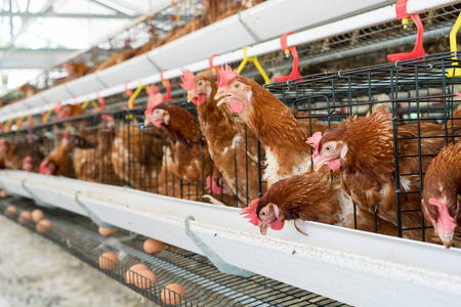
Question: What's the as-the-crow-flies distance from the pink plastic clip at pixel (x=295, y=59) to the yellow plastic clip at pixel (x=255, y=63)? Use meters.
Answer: 0.123 m

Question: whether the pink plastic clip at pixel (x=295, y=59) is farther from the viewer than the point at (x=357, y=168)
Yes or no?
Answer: yes

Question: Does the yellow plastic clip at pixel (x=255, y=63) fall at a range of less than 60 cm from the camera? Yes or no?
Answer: no

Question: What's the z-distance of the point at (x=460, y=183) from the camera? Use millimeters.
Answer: 844 mm

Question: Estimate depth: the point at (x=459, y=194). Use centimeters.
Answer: 84.5 cm

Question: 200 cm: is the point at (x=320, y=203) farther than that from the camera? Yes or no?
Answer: no

